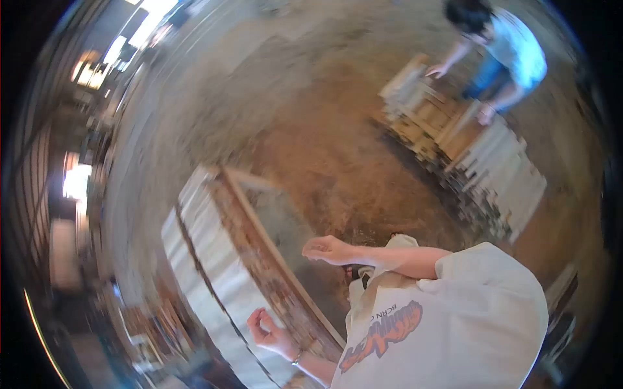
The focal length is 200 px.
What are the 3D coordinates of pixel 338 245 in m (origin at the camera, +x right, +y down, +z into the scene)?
(0.066, 0.102, 0.475)

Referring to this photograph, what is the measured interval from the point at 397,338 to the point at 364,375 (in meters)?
0.069

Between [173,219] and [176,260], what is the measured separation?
0.749 feet

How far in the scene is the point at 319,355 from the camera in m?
0.616

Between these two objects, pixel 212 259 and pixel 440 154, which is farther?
pixel 440 154

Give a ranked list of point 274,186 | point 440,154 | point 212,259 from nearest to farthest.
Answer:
point 212,259
point 440,154
point 274,186

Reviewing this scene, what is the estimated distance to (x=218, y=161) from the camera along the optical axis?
197.2cm

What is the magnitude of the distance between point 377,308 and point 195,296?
863 millimetres

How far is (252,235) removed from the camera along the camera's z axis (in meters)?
0.823

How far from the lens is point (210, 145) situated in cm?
201.4

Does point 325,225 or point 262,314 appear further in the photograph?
point 325,225

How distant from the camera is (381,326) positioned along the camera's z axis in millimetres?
276

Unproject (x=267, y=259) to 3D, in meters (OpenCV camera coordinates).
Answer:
(-0.181, 0.229, 0.793)

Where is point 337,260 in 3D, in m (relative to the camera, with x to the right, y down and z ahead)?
(0.063, 0.137, 0.467)

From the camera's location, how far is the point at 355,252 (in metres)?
0.458

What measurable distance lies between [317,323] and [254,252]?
0.388m

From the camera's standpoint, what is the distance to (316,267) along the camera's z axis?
4.787 feet

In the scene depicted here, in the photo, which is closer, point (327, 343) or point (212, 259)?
point (327, 343)

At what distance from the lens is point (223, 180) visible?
93.2 cm

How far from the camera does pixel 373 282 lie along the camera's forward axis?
47.7 centimetres

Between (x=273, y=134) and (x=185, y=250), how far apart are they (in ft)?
4.376

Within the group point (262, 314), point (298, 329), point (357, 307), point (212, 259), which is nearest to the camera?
point (262, 314)

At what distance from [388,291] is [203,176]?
85.0 cm
